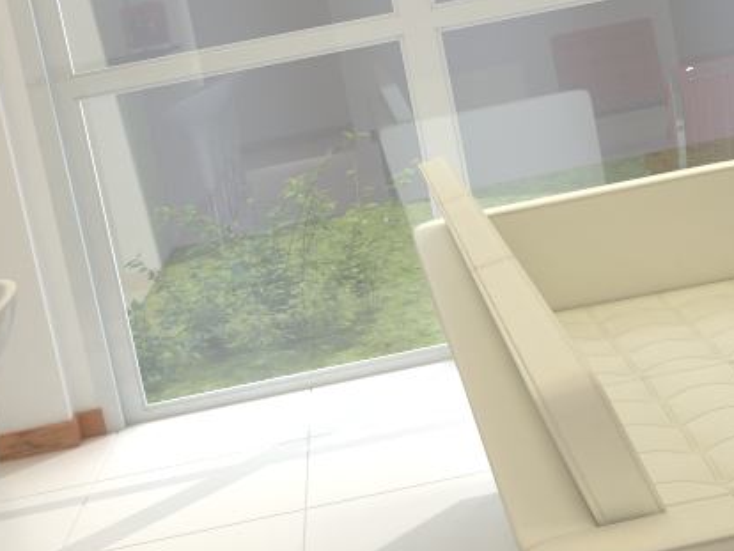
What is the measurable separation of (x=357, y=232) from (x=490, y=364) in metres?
3.08

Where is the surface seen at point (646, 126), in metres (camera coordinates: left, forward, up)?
(-1.01, 5.64, 0.54)

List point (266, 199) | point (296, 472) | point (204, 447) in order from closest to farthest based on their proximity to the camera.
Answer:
point (296, 472) → point (204, 447) → point (266, 199)

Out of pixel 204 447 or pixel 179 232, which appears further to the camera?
pixel 179 232

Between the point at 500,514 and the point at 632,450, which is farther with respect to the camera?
the point at 500,514

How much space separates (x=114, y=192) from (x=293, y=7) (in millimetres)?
914

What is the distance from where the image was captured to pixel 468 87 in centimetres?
560

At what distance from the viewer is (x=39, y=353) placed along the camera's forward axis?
557cm

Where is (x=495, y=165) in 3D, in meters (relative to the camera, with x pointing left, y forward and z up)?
(-0.47, 5.65, 0.40)

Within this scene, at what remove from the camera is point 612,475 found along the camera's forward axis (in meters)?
1.82

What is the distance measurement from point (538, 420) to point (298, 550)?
199 centimetres

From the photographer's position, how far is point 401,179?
5.65m

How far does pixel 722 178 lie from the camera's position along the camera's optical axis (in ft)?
13.6

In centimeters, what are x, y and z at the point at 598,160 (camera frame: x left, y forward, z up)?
(-84, 566, 42)

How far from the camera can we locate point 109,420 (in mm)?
5720

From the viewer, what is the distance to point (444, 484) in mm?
4410

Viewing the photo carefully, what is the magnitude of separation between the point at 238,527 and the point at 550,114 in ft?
6.63

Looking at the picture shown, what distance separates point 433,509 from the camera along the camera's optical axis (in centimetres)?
423

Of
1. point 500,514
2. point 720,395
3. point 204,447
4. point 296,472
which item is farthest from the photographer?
point 204,447

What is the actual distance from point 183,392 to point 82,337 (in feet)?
1.36

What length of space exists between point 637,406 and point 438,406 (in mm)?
1988

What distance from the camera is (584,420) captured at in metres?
1.81

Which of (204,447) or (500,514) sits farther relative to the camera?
(204,447)
